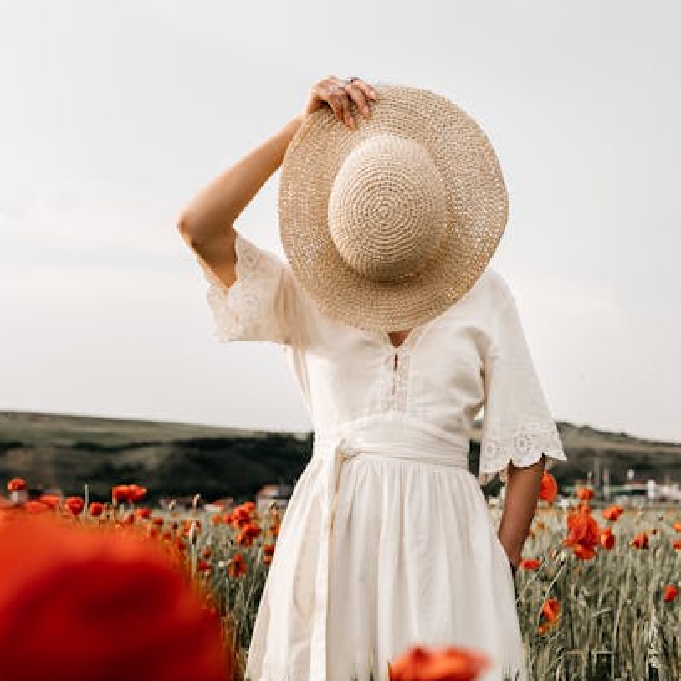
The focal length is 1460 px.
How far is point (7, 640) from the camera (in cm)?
115.9
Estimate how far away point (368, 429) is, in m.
2.652
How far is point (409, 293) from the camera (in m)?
2.616
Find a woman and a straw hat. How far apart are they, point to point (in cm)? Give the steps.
Woman: pixel (387, 405), depth ≈ 265.4 cm
Straw hat: pixel (390, 208), depth ≈ 251.0 cm
Offset across the image ≈ 33.6 cm
Depth offset = 265.4 − 251.0 = 14.4 cm
Straight-line distance = √(offset across the image² + depth offset²) = √(33.6² + 14.4²) = 36.6 cm
